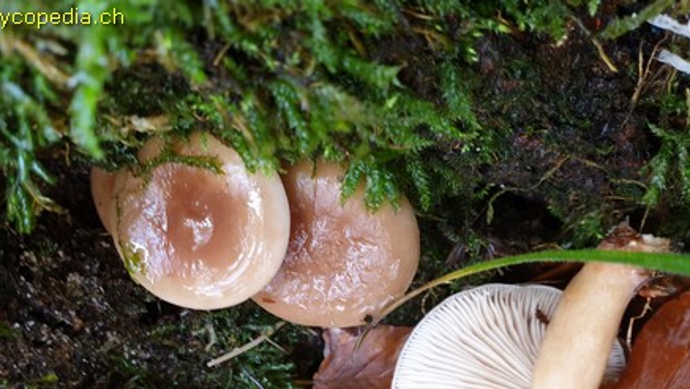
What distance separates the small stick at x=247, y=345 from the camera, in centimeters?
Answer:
24.1 cm
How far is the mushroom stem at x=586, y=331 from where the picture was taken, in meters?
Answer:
0.204 m
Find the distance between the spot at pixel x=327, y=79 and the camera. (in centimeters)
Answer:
18.5 cm
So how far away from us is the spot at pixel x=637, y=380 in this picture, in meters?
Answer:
0.222 m
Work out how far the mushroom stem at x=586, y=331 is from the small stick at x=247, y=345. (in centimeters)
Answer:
7.7 cm
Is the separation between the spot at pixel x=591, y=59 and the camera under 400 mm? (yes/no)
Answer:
Yes
